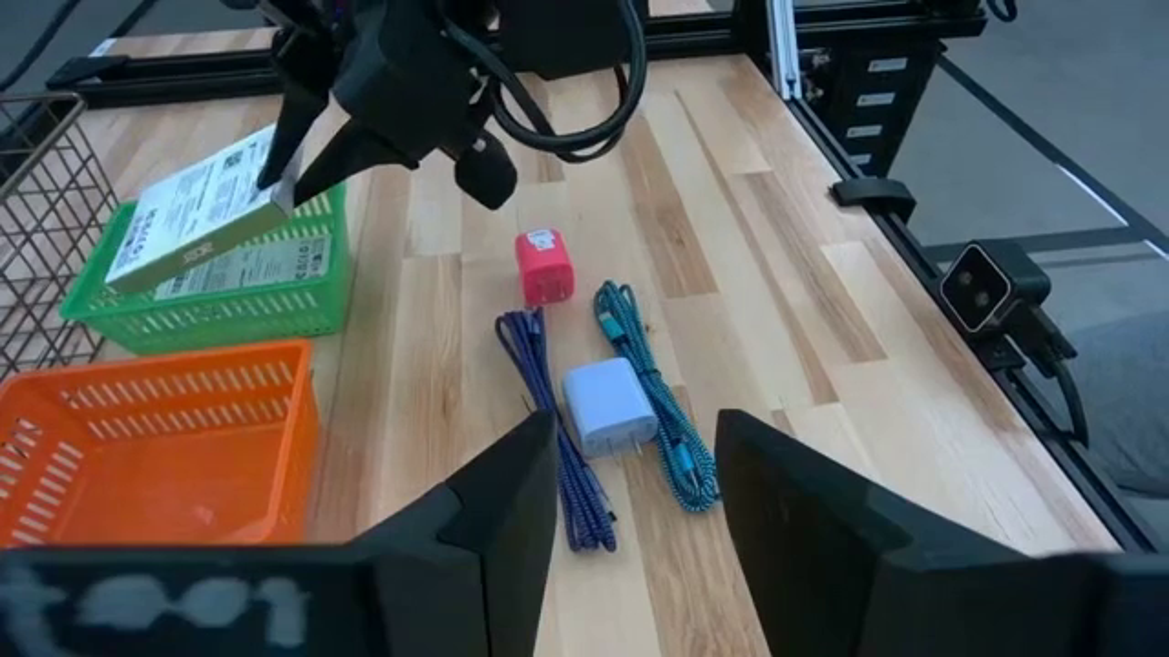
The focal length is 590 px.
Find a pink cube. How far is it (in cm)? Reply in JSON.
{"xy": [545, 267], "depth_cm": 38.5}
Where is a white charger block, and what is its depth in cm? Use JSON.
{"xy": [607, 406], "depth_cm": 31.8}
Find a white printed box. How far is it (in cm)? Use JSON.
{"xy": [185, 203], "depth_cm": 33.2}
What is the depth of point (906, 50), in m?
0.691
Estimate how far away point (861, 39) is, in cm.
67.4
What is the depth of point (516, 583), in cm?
6.9
